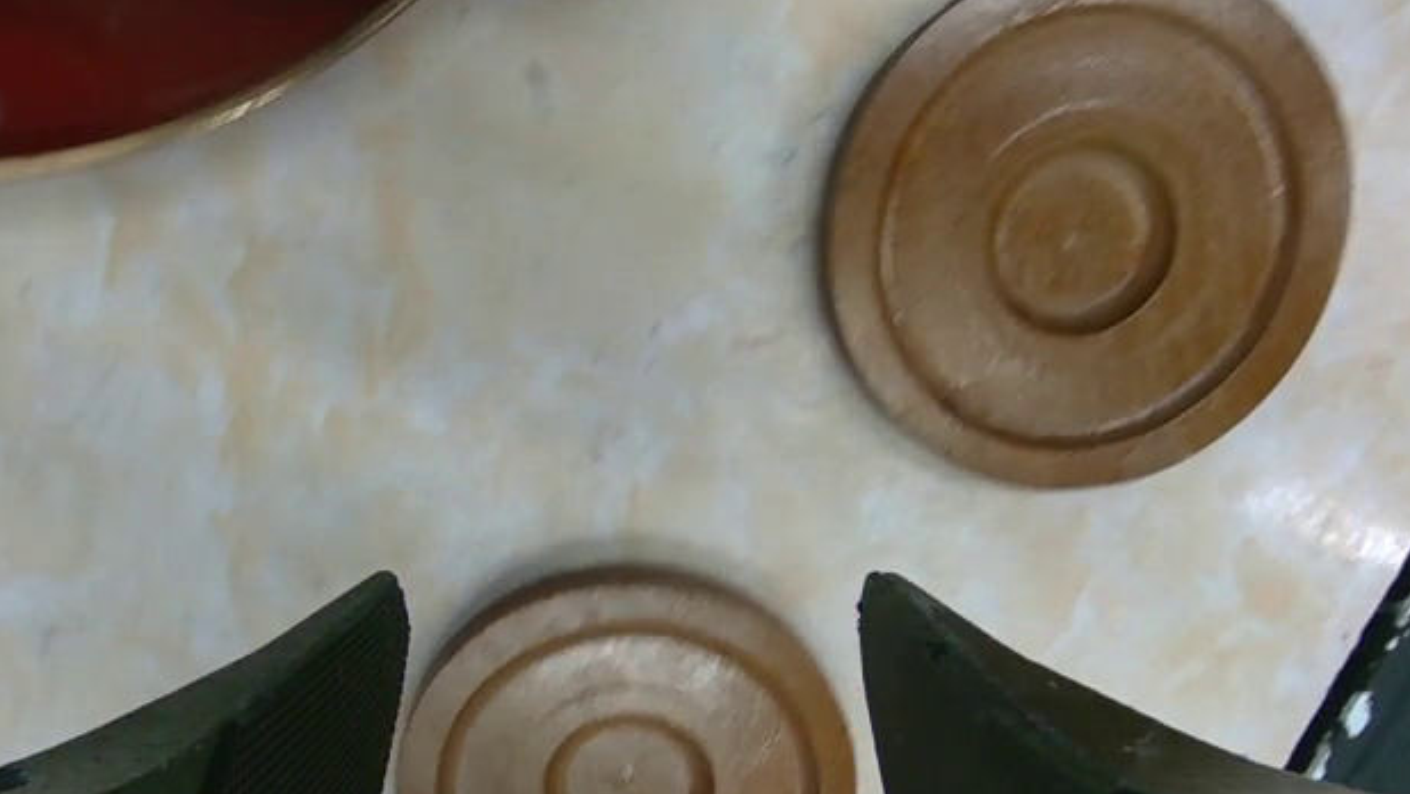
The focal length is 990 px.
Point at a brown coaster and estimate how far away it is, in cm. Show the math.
Position in the image: (1089, 211)
Opposite edges: (827, 217), (1344, 217)
Size in pixels = 1344 − 827 = 517 px
Real size ≈ 11.0 cm
Depth = focal length × real size / size in pixels = 990 × 11.0 / 517 = 21.1 cm
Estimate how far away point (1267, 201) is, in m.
0.205
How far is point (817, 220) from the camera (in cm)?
21.1
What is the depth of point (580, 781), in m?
0.238
